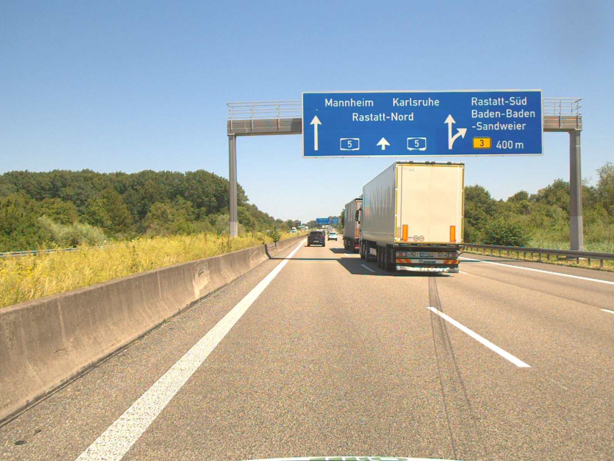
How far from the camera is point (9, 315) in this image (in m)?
5.50

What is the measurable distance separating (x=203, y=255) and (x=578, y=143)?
86.0 feet

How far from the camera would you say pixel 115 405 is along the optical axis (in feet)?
18.1

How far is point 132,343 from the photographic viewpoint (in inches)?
329

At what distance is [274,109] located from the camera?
3498 cm

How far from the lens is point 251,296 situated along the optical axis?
15.0m

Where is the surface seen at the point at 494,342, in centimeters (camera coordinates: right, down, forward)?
(268, 152, 877)

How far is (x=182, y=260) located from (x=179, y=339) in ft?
16.0

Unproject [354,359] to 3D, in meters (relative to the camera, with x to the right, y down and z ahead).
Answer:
(0.57, 1.49, 7.50)

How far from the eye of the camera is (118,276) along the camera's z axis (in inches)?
363

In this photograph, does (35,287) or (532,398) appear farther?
(35,287)

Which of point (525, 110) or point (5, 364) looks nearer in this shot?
point (5, 364)

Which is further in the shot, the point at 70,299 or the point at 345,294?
the point at 345,294

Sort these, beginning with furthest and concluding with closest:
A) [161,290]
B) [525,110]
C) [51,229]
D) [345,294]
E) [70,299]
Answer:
[51,229]
[525,110]
[345,294]
[161,290]
[70,299]

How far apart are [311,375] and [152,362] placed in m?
1.91

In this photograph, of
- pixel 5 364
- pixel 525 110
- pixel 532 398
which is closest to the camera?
pixel 5 364

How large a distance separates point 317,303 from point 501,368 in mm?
6669

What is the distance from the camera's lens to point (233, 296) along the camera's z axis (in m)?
14.9

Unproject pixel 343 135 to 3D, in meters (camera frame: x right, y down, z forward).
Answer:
(2.04, -5.05, 34.63)

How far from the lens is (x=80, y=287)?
7.82 meters

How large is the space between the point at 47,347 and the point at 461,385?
4163 mm

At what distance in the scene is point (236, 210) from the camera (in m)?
35.4

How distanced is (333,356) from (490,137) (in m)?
29.2
